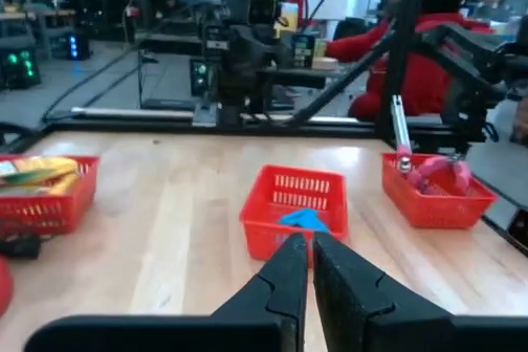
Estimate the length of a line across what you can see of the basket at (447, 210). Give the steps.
Real size ≈ 15.1 cm
Opposite edges: (382, 183), (484, 211)
Size in pixels = sqrt((484 - 382)^2 + (211 - 183)^2) = 106 px
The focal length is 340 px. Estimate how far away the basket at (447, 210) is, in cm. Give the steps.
Distance from the camera = focal length * real size / size in pixels = 340 * 15.1 / 106 = 48.4 cm
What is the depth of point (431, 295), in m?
0.355
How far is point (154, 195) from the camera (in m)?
0.496
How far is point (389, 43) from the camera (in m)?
0.721
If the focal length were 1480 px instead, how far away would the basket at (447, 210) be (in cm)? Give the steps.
Distance from the camera = focal length * real size / size in pixels = 1480 * 15.1 / 106 = 210.8 cm
